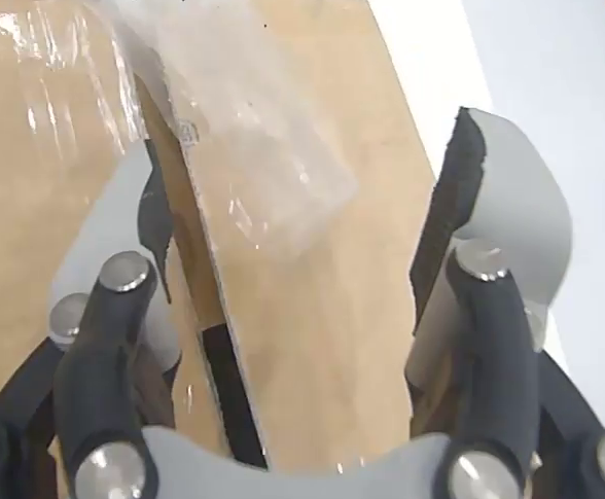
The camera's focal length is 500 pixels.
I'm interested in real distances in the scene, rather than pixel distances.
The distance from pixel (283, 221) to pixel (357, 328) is 4.9 cm.
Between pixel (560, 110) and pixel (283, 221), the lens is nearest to pixel (283, 221).
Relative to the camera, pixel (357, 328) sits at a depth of 19.2 cm.
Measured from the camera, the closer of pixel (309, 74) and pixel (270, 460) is pixel (270, 460).
